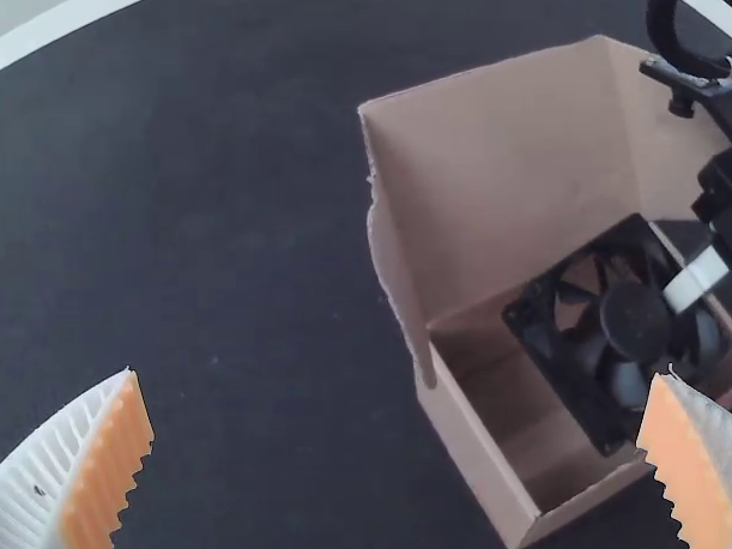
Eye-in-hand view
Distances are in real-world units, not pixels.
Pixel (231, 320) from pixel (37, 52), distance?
~59.3 centimeters
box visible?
yes
